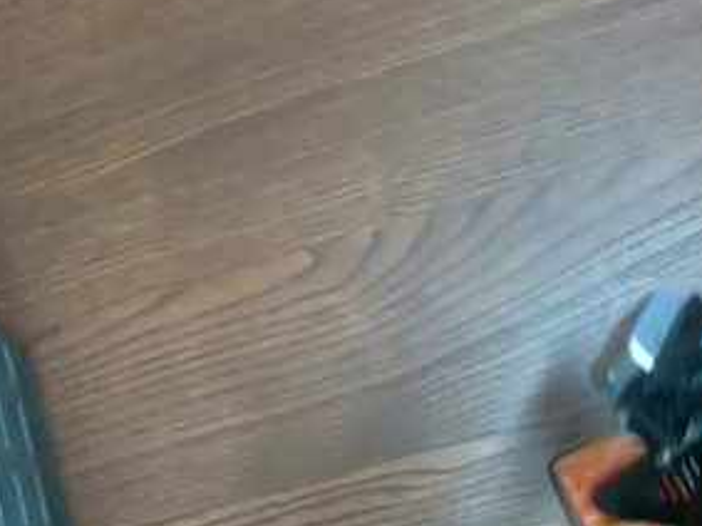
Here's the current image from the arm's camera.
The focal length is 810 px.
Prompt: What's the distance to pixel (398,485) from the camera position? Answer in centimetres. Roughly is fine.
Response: About 41 cm

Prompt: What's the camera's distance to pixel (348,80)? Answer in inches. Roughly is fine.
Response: About 18 in

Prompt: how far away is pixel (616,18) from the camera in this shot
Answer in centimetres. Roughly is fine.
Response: About 45 cm

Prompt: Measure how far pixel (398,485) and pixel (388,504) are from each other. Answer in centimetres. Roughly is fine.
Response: About 1 cm

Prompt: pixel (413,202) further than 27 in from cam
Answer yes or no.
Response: No

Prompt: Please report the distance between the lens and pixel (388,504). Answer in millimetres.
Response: About 405 mm

